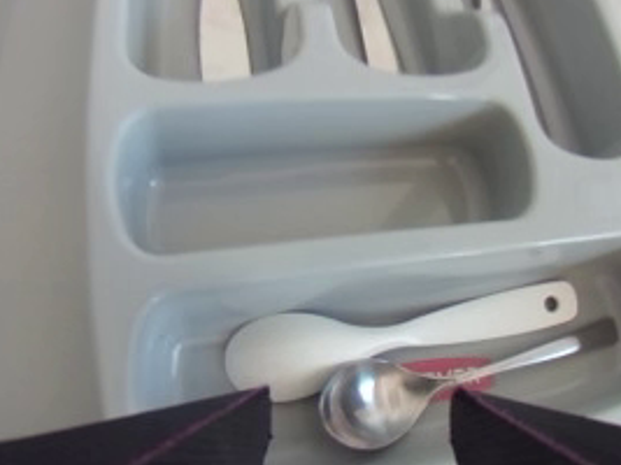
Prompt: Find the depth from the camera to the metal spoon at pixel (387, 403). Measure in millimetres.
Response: 158 millimeters

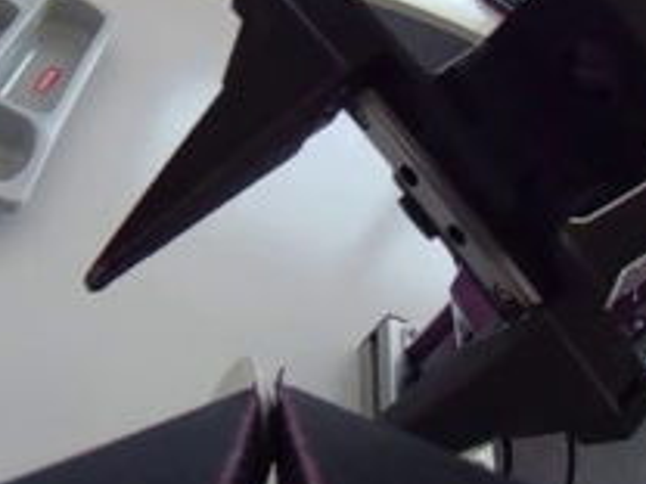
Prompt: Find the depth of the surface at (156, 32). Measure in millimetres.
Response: 682 millimeters

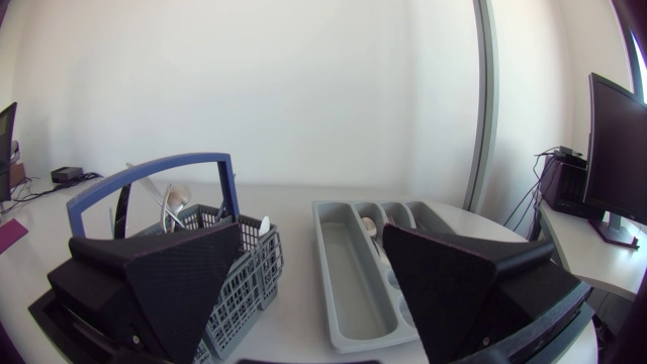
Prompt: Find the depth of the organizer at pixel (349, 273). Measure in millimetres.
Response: 360 millimeters

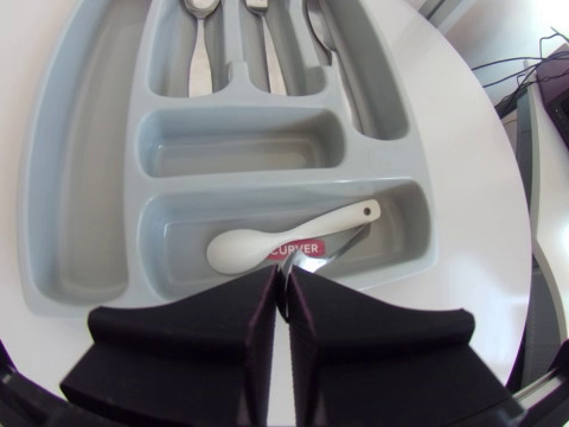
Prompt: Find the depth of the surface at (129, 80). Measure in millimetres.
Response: 181 millimeters

